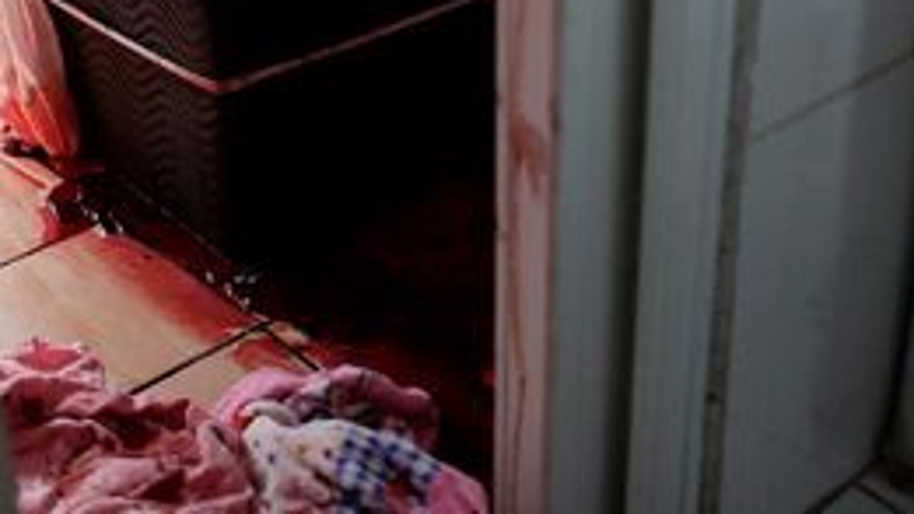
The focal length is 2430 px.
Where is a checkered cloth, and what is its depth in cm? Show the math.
Location: (379, 470)
Endpoints: (334, 473), (439, 463)
Apparent size = sqrt((439 - 334)**2 + (473 - 463)**2) = 105 px
Actual size ~ 15.8 cm
Distance = focal length * actual size / apparent size = 2430 * 15.8 / 105 = 365.7 cm
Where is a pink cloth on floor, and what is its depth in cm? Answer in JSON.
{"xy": [110, 442], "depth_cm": 375.5}
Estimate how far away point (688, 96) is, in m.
3.145
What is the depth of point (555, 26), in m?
3.071
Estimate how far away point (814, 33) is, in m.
3.271
